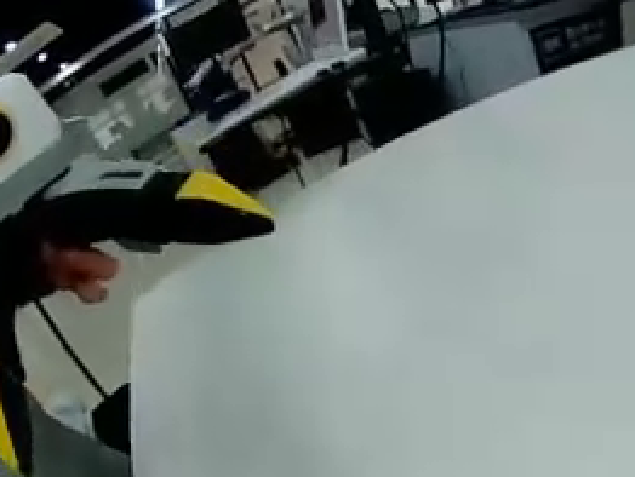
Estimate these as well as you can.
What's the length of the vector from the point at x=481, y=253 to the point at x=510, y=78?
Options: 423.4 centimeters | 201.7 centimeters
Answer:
201.7 centimeters
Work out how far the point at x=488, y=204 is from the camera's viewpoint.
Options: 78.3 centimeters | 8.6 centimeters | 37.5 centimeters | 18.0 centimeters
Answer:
37.5 centimeters
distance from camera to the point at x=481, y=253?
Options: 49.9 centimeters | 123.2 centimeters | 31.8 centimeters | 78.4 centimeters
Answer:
31.8 centimeters
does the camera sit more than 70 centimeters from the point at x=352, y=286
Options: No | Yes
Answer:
No
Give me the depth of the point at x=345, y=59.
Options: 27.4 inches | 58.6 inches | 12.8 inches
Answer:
27.4 inches
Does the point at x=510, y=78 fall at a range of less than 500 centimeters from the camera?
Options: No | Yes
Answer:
Yes
